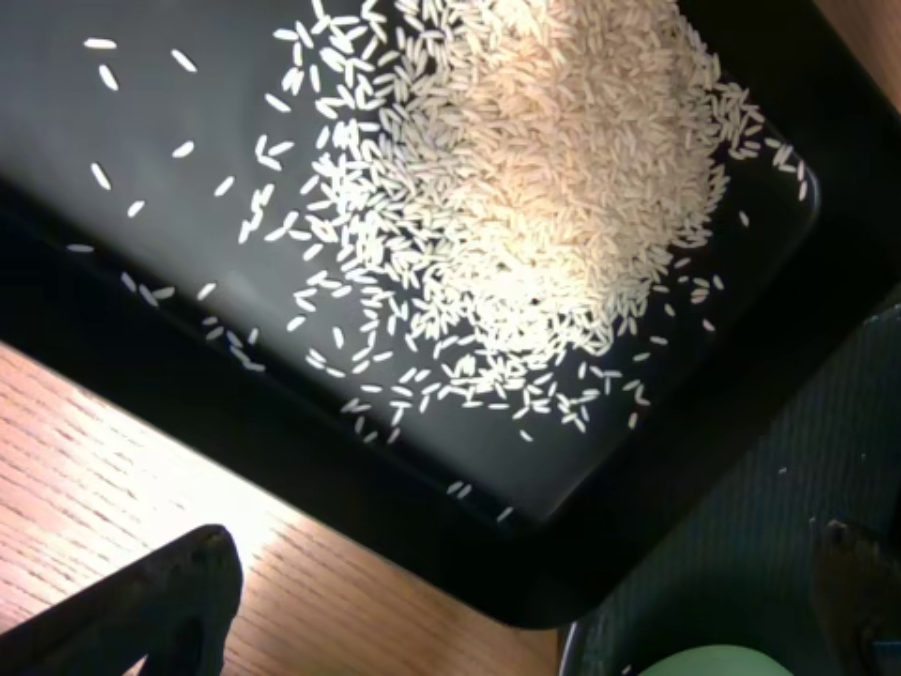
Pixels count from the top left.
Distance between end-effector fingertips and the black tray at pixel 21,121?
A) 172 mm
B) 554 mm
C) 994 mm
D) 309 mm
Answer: A
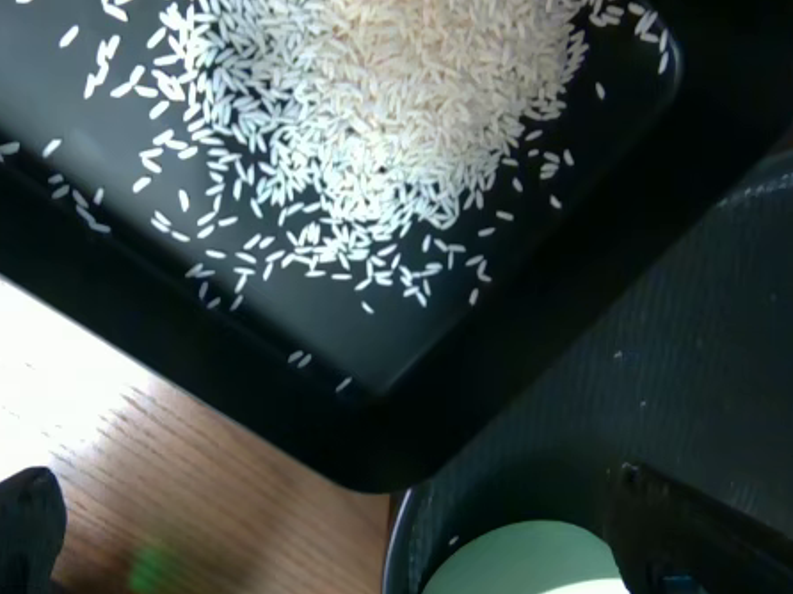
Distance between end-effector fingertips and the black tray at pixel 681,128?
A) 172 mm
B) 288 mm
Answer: A
